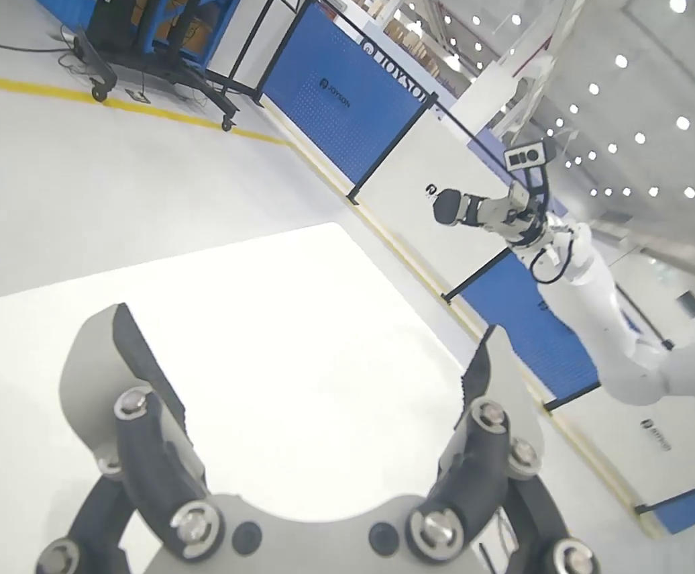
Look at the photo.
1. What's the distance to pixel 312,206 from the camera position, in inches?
104.3
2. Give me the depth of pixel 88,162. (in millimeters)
1263
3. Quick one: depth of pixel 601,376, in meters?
0.633
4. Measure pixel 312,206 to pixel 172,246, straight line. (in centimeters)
150.9
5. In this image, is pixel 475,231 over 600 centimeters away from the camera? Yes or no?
No.
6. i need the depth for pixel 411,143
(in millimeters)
3163
